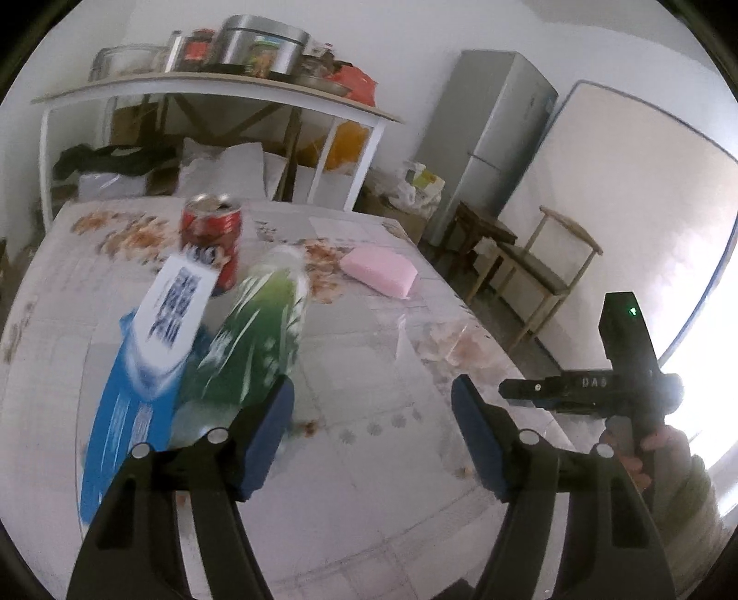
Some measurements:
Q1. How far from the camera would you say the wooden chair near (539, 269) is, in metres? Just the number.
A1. 1.175

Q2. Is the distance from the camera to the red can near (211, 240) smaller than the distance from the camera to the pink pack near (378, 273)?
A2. Yes

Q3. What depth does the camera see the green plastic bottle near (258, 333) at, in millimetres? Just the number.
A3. 164

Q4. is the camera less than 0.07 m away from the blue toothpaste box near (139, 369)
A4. No

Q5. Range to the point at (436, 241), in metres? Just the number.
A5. 1.865

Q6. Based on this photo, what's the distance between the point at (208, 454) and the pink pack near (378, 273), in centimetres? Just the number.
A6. 31.9

